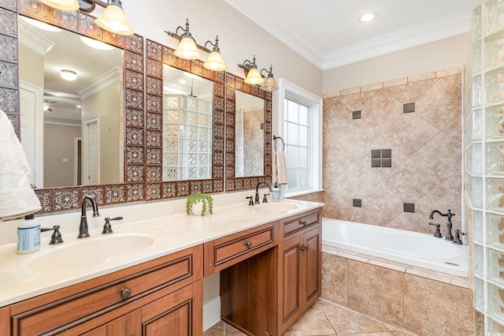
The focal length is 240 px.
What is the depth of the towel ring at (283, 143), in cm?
254.2
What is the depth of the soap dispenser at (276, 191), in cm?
235.4
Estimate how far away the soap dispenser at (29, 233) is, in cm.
92.4
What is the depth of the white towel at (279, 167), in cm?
243.2
